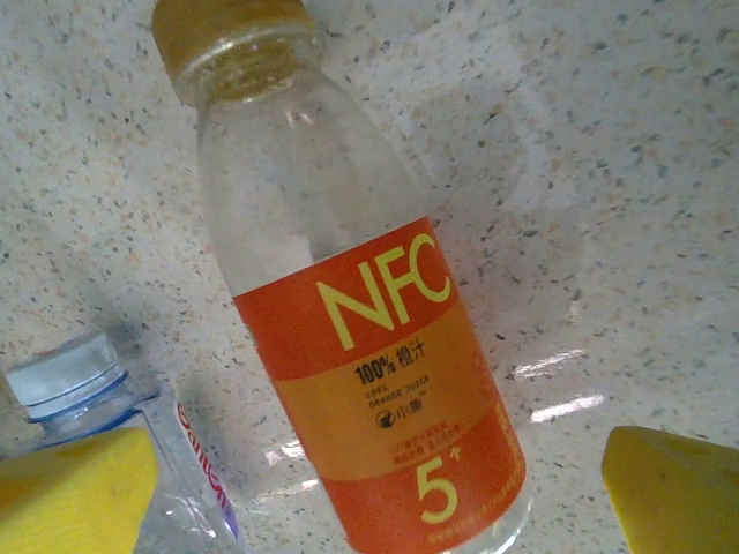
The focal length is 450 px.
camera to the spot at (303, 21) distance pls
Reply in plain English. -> The camera is 0.12 m from the spot at (303, 21).
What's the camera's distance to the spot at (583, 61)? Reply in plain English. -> The camera is 0.13 m from the spot at (583, 61).
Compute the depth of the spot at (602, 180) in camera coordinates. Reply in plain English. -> The depth is 0.14 m.
